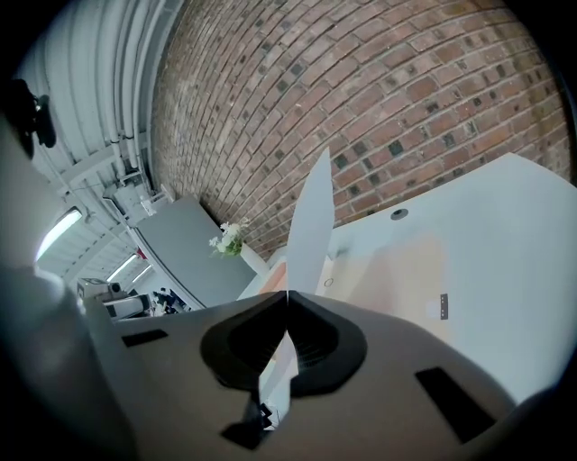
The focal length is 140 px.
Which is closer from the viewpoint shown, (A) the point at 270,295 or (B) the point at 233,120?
(A) the point at 270,295

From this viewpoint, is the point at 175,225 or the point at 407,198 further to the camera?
the point at 175,225

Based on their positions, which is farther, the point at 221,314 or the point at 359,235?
the point at 359,235

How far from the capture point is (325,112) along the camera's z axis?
0.370m

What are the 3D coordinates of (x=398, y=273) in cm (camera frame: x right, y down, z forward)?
(22.6, 9.8, 22.4)

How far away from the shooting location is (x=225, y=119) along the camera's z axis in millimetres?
536

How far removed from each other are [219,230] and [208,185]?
1.247 ft

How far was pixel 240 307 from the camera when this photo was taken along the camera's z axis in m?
0.074

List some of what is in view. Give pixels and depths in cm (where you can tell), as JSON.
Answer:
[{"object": "folder", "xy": [406, 271], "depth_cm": 21.3}, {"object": "paper", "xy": [311, 226]}]

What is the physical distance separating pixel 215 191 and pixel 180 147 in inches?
19.72

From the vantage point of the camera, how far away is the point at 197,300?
0.755 m

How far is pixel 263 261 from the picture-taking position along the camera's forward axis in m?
0.688

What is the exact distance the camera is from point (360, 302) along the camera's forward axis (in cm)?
23.5

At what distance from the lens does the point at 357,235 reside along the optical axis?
0.444 m

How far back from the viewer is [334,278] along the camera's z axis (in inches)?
13.87

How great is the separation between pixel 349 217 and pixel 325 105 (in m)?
0.439

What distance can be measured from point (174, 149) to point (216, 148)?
665 mm

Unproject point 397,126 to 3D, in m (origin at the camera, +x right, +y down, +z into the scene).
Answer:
(0.334, -0.305, 0.292)
